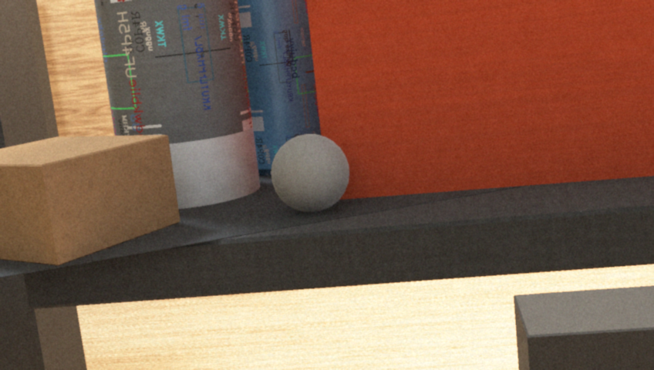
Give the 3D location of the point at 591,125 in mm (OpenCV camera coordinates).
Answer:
(145, -33, 482)

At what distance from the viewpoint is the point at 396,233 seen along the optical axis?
1.425 feet

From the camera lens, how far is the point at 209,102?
52.8cm

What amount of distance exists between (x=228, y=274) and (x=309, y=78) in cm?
19.8

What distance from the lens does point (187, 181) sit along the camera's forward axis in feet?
1.74

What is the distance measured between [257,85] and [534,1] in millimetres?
203

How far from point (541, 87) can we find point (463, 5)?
0.203ft

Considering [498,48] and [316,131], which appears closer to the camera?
[498,48]

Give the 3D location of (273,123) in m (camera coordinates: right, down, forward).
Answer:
(-0.036, -0.042, 0.599)

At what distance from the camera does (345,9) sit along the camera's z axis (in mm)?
488

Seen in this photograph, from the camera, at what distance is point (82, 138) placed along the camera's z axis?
0.51m

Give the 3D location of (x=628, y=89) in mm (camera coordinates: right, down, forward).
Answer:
(163, -52, 475)

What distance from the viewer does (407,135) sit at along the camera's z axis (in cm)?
49.7

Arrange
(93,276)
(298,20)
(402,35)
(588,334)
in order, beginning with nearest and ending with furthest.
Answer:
(93,276), (402,35), (298,20), (588,334)

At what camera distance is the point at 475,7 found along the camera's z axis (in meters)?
0.48

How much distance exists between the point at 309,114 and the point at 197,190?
11.0 cm

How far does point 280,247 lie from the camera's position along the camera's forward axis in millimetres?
442

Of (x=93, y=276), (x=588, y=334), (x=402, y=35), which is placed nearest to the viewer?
(x=93, y=276)

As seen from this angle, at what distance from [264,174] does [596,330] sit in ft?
4.70

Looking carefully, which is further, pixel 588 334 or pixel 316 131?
pixel 588 334

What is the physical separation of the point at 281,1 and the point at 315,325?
2.35 metres

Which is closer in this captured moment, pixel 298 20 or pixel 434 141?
pixel 434 141

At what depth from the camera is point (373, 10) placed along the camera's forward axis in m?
0.49
